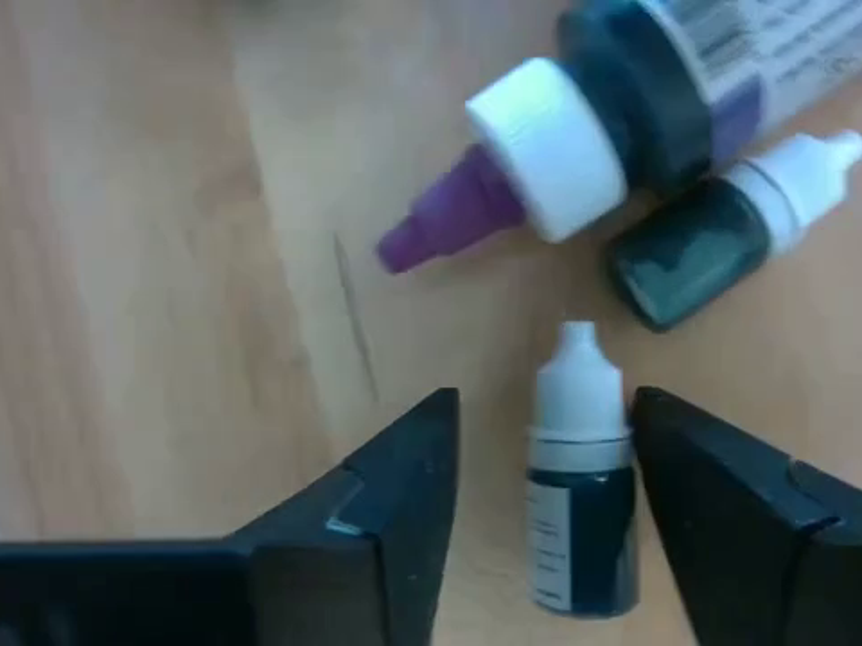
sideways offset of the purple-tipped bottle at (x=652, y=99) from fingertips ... right by 1.0 centimeters
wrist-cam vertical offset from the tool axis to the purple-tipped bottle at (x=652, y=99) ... up by 5.6 centimeters
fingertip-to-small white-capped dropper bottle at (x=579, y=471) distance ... 1.9 centimeters
